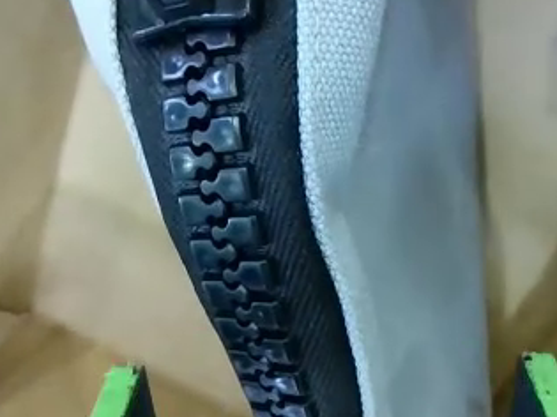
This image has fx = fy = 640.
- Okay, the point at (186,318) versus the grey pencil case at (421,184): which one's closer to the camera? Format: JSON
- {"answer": "grey pencil case at (421,184)"}
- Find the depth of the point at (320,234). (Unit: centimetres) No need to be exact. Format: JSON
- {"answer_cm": 10}
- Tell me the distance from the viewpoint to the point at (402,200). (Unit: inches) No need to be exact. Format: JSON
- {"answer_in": 5}
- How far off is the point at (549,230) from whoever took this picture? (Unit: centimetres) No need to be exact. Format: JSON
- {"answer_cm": 19}
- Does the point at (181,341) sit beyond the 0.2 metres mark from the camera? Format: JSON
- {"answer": true}
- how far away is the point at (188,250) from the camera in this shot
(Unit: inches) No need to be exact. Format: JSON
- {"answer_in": 4}
